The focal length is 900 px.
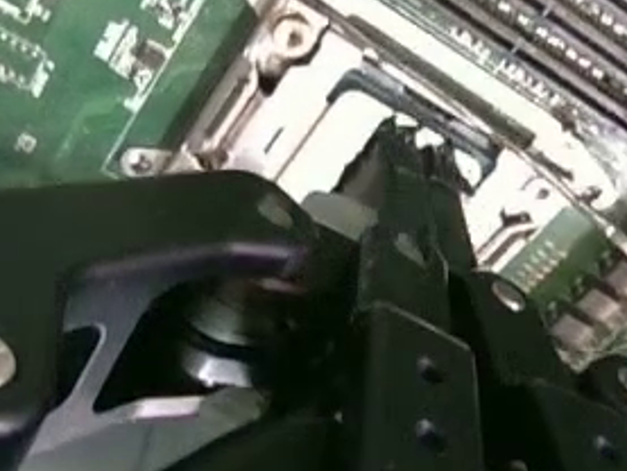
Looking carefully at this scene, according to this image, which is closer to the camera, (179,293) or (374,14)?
(179,293)

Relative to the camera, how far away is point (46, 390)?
73mm

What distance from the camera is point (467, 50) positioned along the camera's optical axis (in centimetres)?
19.4

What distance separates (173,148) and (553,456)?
0.475ft

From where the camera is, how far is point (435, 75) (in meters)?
0.197

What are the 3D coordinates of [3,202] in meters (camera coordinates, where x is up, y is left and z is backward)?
(0.003, 0.031, -0.090)

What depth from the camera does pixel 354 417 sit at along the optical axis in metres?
0.083

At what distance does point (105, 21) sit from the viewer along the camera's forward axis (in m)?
0.198

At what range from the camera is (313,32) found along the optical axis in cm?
19.1

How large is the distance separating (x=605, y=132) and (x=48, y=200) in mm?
147

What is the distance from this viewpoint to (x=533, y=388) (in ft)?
0.323

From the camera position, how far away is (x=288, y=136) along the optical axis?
0.204 meters

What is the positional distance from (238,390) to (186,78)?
112 millimetres

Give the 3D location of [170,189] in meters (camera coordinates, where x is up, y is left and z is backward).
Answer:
(0.005, 0.017, -0.105)

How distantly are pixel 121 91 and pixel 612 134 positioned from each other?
113mm

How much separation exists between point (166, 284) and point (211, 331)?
1.2cm

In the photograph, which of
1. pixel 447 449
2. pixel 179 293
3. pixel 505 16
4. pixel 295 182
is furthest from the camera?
pixel 295 182

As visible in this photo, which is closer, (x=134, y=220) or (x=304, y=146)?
(x=134, y=220)

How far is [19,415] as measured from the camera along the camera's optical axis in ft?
0.228

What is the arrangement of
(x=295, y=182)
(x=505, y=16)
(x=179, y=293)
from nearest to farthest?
(x=179, y=293) < (x=505, y=16) < (x=295, y=182)

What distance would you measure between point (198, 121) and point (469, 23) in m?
0.064

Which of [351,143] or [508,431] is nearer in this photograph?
[508,431]

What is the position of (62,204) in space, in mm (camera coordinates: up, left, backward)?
(3, 26, -94)
